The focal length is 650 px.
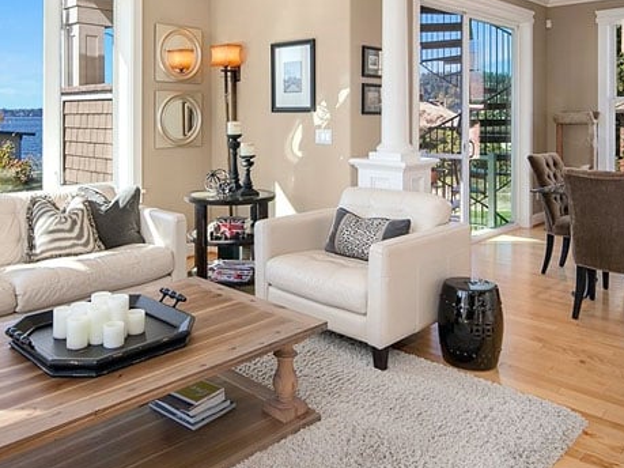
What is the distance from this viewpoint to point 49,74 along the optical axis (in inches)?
189

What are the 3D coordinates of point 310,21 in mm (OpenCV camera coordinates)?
(-14, -1609, 4902)

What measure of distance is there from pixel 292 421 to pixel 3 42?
3597 millimetres

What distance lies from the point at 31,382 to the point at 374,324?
5.50 ft

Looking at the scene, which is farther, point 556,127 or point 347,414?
point 556,127

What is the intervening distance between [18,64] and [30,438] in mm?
3730

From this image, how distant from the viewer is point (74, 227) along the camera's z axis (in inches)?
149

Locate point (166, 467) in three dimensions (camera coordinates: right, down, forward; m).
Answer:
(-0.50, 0.80, 2.21)

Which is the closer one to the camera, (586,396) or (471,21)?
(586,396)

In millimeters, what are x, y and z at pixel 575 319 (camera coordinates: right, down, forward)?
(1628, 525, 4098)

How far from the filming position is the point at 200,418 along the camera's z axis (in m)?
2.49

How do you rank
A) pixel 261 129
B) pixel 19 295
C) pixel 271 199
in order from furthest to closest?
1. pixel 261 129
2. pixel 271 199
3. pixel 19 295

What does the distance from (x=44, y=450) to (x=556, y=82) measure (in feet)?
23.3

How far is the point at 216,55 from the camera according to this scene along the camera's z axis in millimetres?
5219

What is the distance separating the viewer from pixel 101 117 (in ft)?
16.8

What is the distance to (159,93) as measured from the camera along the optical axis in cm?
525

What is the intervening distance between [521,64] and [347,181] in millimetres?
3506

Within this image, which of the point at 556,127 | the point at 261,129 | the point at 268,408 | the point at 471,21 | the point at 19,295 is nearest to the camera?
the point at 268,408

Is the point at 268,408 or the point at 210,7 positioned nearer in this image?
the point at 268,408

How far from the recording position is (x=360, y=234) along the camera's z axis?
3.70 m

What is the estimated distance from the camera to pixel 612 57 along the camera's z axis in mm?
7313

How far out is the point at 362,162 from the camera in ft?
15.5

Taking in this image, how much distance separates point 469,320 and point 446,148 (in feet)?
11.7
